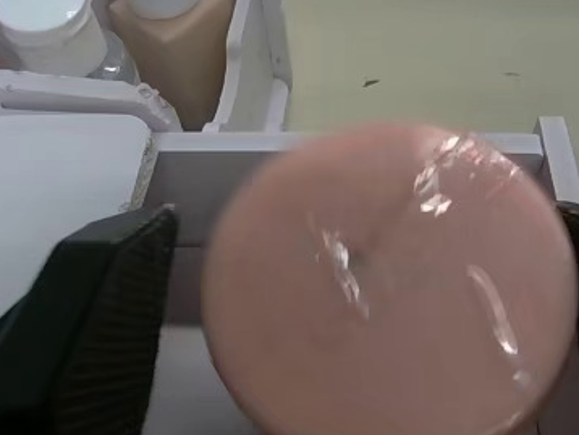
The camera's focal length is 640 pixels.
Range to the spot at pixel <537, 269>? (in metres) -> About 0.083m
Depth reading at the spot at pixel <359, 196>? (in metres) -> About 0.090m
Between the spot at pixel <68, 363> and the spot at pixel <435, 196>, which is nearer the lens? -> The spot at pixel <68, 363>
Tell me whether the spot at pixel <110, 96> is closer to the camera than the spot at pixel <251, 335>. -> Nope
